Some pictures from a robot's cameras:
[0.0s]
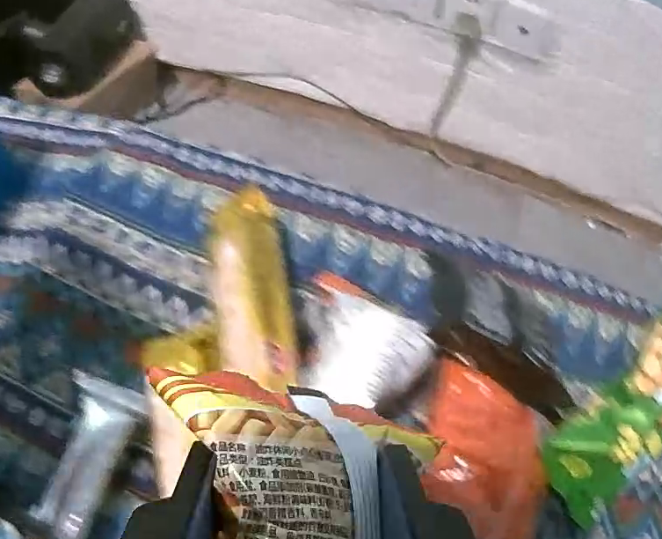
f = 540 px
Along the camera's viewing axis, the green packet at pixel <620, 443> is 25.1 cm out.
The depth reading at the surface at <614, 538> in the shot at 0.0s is 27.3 cm.
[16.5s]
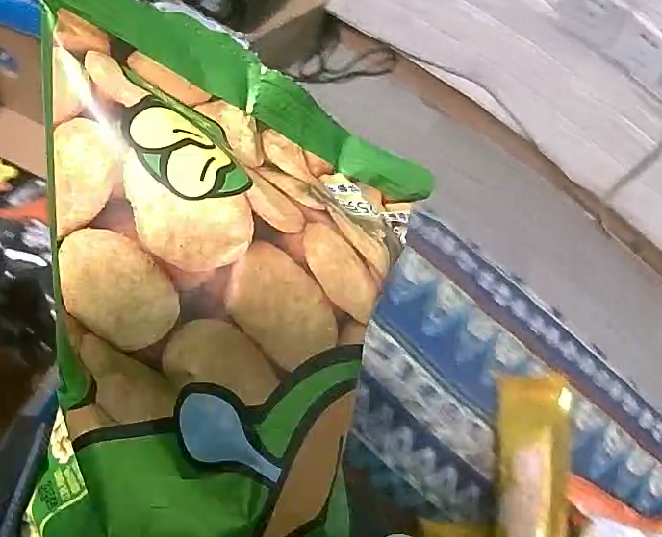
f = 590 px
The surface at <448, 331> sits 34.1 cm from the camera.
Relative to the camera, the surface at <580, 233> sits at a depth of 89.5 cm.
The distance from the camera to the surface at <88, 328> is 6.6 cm.
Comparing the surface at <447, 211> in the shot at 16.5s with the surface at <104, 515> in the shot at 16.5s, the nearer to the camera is the surface at <104, 515> in the shot at 16.5s.
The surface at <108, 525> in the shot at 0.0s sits 25.1 cm from the camera.
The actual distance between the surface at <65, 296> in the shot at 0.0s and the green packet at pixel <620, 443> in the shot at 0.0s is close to 33.7 cm.
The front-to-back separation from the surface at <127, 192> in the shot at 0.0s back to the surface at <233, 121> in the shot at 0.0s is 61.7 cm.
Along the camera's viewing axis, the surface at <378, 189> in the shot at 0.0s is 91.0 cm out.
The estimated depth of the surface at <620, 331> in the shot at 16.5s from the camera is 83.7 cm.
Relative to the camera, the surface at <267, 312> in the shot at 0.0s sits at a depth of 28.4 cm.
